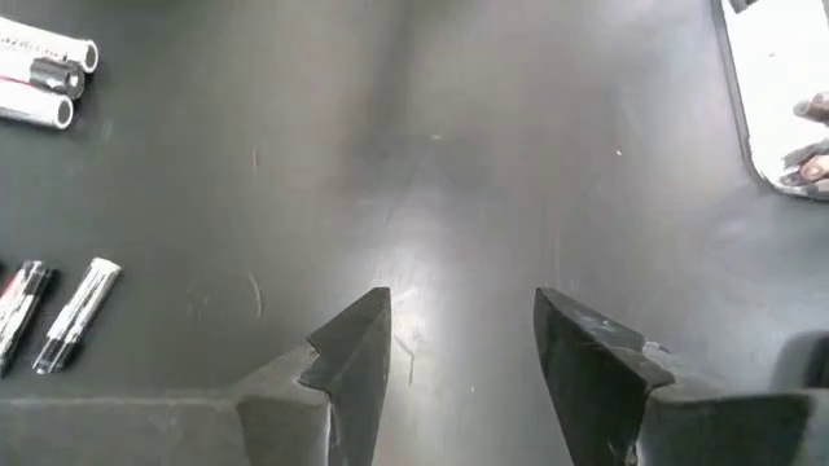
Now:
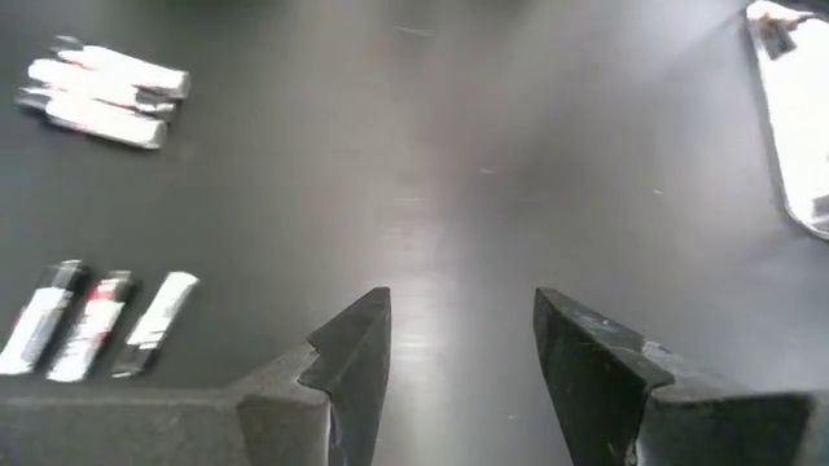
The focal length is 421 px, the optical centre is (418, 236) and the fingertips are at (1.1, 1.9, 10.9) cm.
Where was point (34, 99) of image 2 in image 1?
out of view
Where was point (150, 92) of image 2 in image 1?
[54, 65]
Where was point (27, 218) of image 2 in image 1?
out of view
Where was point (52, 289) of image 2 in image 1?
out of view
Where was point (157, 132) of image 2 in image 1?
[62, 110]
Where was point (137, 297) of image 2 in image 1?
[55, 287]
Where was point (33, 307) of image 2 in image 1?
out of view
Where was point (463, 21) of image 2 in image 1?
out of view
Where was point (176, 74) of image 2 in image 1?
[81, 43]
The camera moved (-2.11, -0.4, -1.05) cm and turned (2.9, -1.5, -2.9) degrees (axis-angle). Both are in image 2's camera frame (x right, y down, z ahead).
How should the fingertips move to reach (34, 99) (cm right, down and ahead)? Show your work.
Match in image 1: out of view, so can't triangulate
Estimated depth ≈ 18.0 cm
Right of the camera ≈ -16.6 cm
Down from the camera ≈ -5.9 cm
Offset = (right, down, depth) − fingertips = (-16.6, -5.9, 18.0) − (1.1, 1.9, 10.9) = (-17.7, -7.8, 7.1) cm
Would closing now pinch that exact spot? no
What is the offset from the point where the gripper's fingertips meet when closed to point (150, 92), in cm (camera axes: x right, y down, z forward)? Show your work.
Match in image 1: (54, 65)
Lens distortion: small
With the camera's turn undone = (54, 65) rotated by (-2.9, 1.5, 2.9) degrees = (88, 76)
Parallax in x = 88 − 150 = -62 px
Pixels from centre = 88 − 418 = -330 px
Depth = (focal length × move right − pixels from centre × move ahead) ÷ parallax = (421 × (-2.11) − (-330) × (-1.05)) ÷ (-62) = (-888.31 − 346.5) ÷ (-62) = -1234.81 ÷ (-62) = 19.9 cm
Right of the camera = (x − centre x) × depth ÷ focal length = (150 − 418) × 19.9 ÷ 421 = -12.7 cm
Down from the camera = (y − centre y) × depth ÷ focal length = (92 − 236) × 19.9 ÷ 421 = -6.8 cm
Offset = (right, down, depth) − fingertips = (-12.7, -6.8, 19.9) − (1.1, 1.9, 10.9) = (-13.8, -8.7, 9.0) cm
Would closing now pinch that exact spot? no
